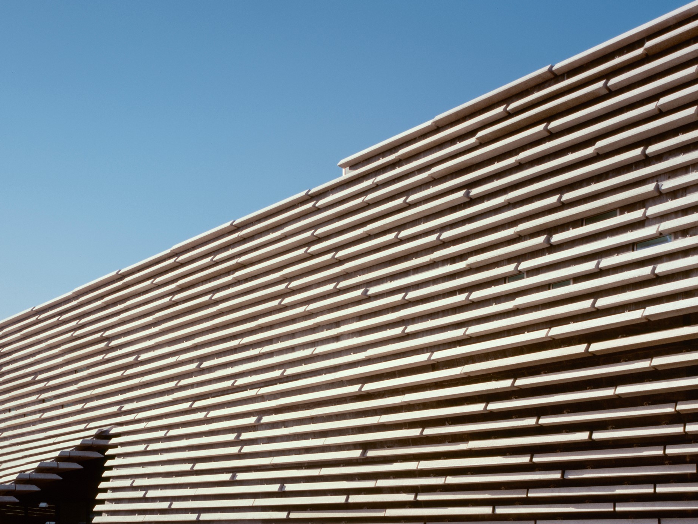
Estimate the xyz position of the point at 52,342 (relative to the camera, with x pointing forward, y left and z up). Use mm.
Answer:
(36569, 11264, -3057)

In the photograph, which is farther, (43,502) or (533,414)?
(43,502)

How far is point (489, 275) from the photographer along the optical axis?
19.8 meters

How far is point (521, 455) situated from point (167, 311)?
50.4 feet

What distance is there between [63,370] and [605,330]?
76.1 feet

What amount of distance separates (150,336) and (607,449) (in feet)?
58.0

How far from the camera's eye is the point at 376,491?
2137 cm

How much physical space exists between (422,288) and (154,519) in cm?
1097

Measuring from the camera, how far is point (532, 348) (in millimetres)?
18910

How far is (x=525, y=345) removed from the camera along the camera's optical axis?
1900 cm

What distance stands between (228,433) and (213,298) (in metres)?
4.55

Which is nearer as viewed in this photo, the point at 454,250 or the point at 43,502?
the point at 454,250

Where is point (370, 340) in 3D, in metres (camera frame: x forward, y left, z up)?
(22.63, -0.48, -1.82)

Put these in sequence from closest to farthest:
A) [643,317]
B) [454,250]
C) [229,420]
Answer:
[643,317] → [454,250] → [229,420]

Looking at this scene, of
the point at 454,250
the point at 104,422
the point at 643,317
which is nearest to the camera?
the point at 643,317

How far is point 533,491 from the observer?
1814 centimetres

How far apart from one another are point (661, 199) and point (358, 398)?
8.72 meters

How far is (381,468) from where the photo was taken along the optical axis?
21.4m

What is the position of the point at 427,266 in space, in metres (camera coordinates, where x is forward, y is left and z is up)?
(21.68, -1.73, -0.11)

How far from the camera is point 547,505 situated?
17.9 meters

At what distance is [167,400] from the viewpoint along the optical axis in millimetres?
29146

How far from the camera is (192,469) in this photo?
1049 inches

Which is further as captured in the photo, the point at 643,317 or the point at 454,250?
the point at 454,250
